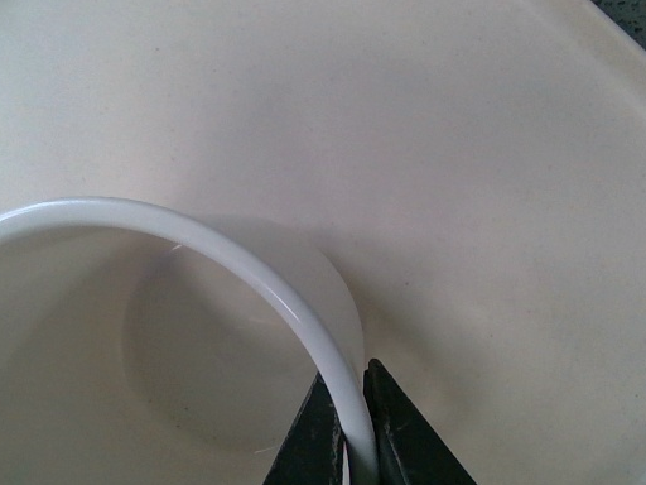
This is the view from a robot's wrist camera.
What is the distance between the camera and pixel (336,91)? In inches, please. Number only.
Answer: 6.6
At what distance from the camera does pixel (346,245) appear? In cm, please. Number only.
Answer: 16.8
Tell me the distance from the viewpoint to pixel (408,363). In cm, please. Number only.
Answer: 16.7
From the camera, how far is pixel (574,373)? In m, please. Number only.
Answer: 0.167
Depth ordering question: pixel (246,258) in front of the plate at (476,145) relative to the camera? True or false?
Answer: true
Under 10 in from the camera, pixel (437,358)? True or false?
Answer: true
